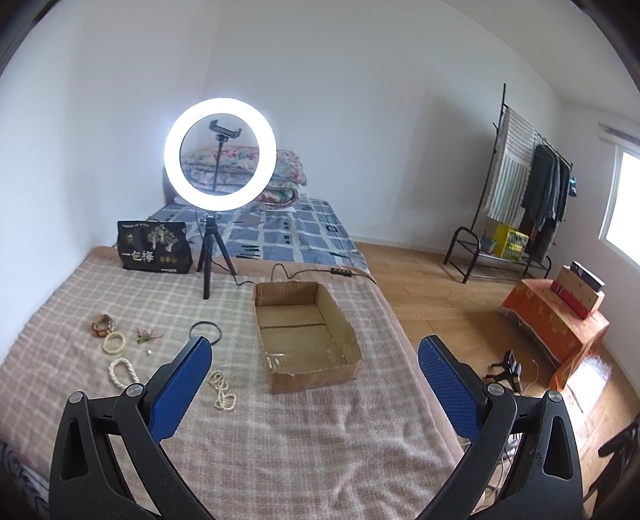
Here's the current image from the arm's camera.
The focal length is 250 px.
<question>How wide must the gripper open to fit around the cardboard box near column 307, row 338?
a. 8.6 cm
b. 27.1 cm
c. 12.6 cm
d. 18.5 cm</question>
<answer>d.</answer>
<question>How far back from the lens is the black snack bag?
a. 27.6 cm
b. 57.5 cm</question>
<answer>b.</answer>
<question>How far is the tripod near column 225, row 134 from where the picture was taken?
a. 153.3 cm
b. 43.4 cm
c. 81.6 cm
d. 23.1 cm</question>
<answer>b.</answer>
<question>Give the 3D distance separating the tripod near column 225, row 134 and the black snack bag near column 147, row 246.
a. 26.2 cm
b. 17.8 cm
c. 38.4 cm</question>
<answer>c.</answer>
